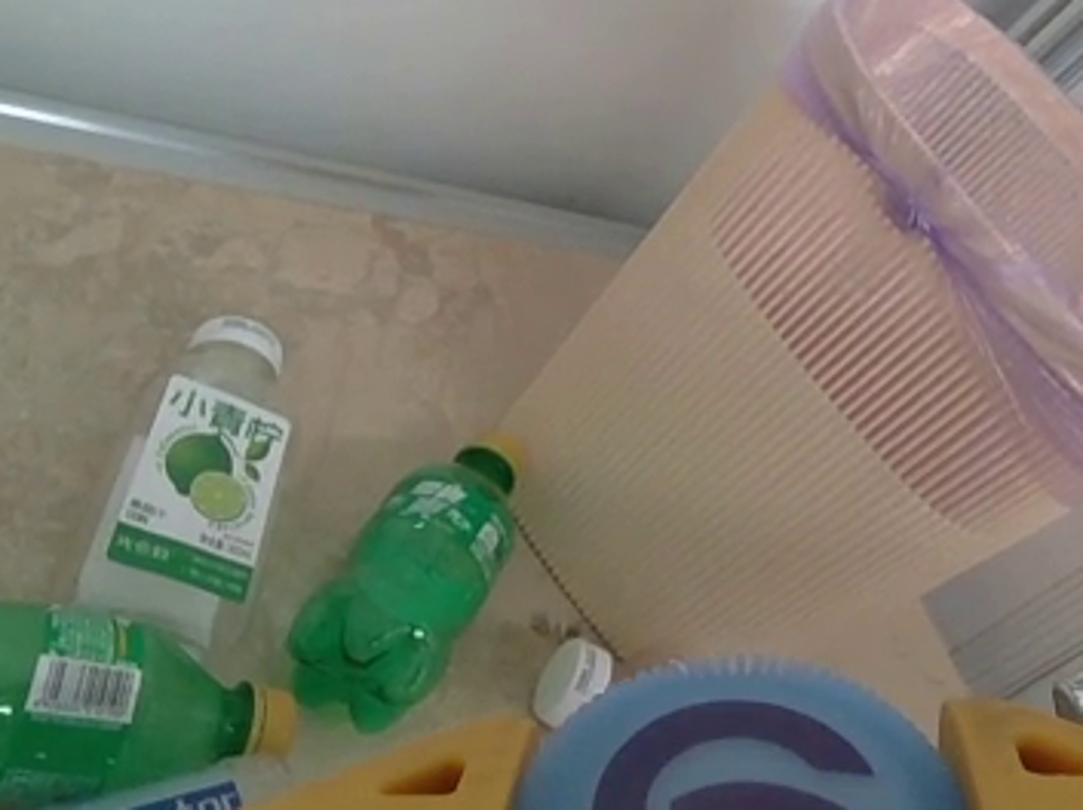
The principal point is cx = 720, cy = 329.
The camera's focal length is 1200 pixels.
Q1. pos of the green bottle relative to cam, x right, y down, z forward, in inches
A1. (-4.9, 4.1, 19.1)

